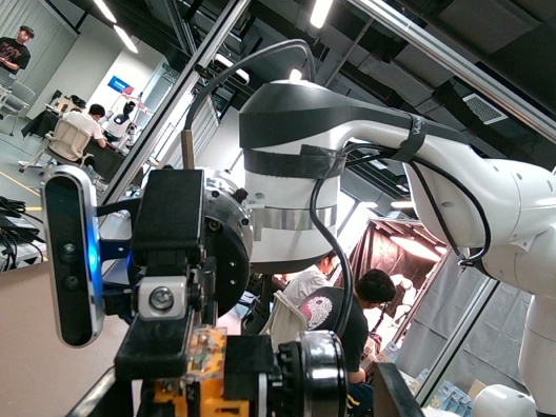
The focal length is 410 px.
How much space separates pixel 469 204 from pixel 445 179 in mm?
38

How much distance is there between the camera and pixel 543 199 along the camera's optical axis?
465 mm

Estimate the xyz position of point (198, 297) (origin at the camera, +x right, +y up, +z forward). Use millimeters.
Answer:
(-31, -35, 161)

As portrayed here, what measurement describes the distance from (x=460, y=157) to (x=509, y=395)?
524mm

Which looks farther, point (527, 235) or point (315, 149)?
point (527, 235)

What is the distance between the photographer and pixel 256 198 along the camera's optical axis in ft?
1.29

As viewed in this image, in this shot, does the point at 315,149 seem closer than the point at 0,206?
Yes

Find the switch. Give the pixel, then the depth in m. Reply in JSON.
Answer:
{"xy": [218, 400], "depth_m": 0.143}

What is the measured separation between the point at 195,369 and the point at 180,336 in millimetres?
14

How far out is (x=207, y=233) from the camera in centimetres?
25.1

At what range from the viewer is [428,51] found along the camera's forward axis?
49.71 inches

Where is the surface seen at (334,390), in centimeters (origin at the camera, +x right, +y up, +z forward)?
(2.1, -6.8, 15.0)

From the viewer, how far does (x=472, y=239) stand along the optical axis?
0.47 metres

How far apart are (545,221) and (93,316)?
0.49 meters

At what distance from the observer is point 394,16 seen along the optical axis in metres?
1.27

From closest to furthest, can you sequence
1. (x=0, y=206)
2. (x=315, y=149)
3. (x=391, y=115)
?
(x=315, y=149), (x=391, y=115), (x=0, y=206)

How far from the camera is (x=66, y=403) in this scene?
2.172 ft

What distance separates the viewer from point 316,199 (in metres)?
0.39
